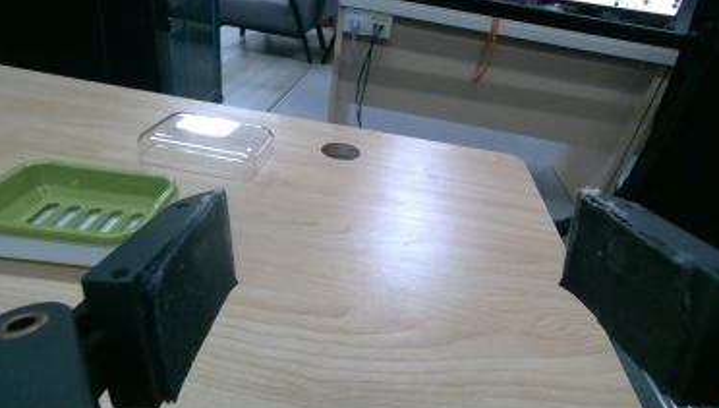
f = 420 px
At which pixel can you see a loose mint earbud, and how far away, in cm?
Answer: I don't see the loose mint earbud anywhere in the frame.
